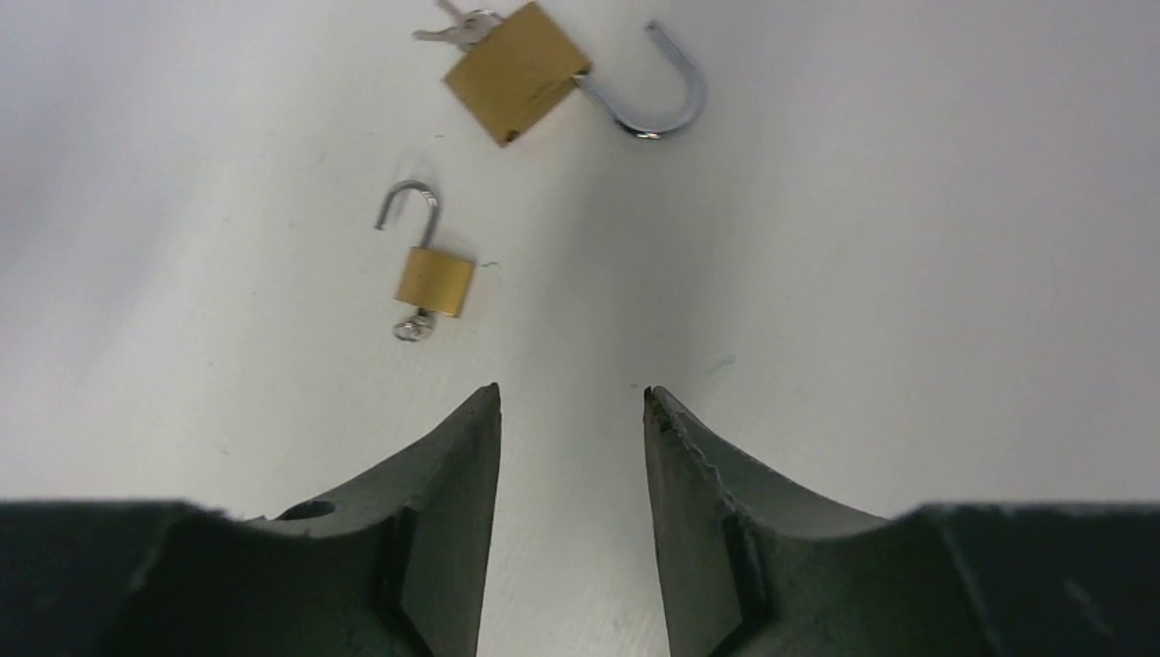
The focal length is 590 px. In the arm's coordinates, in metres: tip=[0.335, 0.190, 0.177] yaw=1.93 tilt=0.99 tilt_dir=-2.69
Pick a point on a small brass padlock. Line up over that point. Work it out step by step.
Small brass padlock: pixel (437, 274)
Spot straight below the gripper: (616, 390)
Offset right in the picture ≈ -0.096 m
Offset up in the picture ≈ 0.062 m
Picture right, in the arm's axes = (cos(yaw), sin(yaw)) = (cos(1.93), sin(1.93)) = (-0.352, 0.936)
Picture up, in the arm's axes = (-sin(yaw), cos(yaw)) = (-0.936, -0.352)
Move = offset right × picture right + offset up × picture up = -0.096 × (-0.352, 0.936) + 0.062 × (-0.936, -0.352) = (-0.024, -0.112) m
Target = tip + move = (0.335, 0.190) + (-0.024, -0.112) = (0.311, 0.078) m
Length of the move = √((-0.024)² + (-0.112)²) = 0.115 m
Lined up before the move (within 0.02 m)? 0.115 ≥ 0.02, so no
